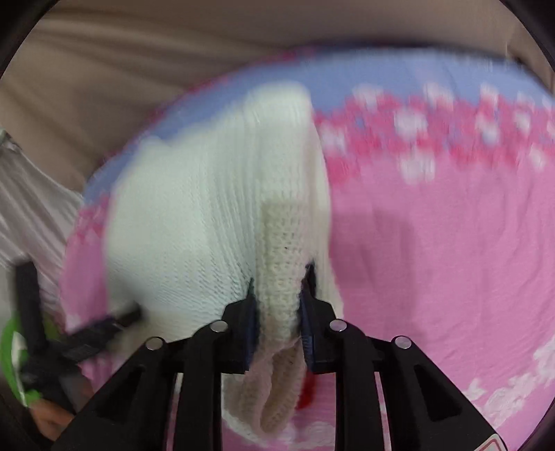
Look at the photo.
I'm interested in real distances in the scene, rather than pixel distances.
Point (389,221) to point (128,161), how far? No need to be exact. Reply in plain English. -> About 53 centimeters, straight-line.
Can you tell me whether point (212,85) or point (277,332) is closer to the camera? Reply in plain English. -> Point (277,332), it seems.
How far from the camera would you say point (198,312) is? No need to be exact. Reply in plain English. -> Roughly 12 centimeters from the viewpoint.
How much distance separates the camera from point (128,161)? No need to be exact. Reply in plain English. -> Close to 40 centimeters.
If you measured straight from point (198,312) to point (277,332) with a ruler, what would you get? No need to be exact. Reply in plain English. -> About 5 centimeters, straight-line.
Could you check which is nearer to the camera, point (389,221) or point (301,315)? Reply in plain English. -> That would be point (301,315).
